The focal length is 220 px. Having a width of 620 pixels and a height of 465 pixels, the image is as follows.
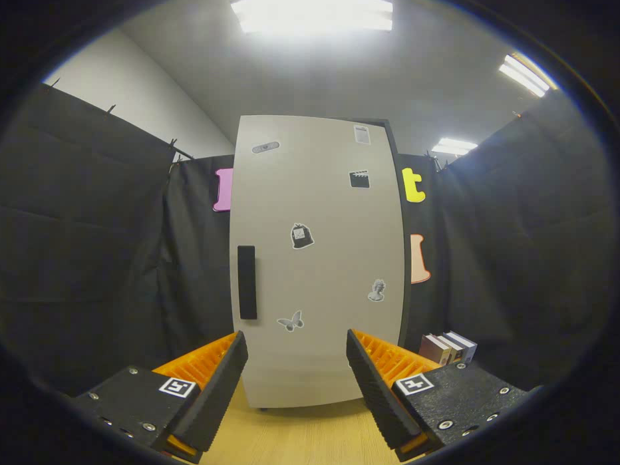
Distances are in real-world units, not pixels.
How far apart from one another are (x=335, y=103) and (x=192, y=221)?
2.166 metres

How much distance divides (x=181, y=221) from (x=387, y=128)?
1.140m

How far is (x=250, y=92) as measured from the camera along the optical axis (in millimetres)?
1870

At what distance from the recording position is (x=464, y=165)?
3.525 ft

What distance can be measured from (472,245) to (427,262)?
0.313 m

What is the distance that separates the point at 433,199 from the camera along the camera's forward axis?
133.0cm

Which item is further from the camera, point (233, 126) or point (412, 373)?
point (233, 126)

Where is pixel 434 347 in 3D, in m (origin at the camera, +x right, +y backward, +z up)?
(0.403, -0.513, -0.409)

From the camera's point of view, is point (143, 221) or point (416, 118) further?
point (416, 118)

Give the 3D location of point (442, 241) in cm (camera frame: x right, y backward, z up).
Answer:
(85.6, -122.0, -5.9)

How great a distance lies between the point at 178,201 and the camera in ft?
3.757

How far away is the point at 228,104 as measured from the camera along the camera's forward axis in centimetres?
202.3

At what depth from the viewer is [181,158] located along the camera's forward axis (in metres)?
1.458

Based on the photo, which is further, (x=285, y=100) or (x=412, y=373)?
(x=285, y=100)

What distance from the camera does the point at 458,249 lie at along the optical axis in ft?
3.628

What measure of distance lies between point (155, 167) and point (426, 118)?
302.3 cm

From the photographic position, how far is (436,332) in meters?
1.028
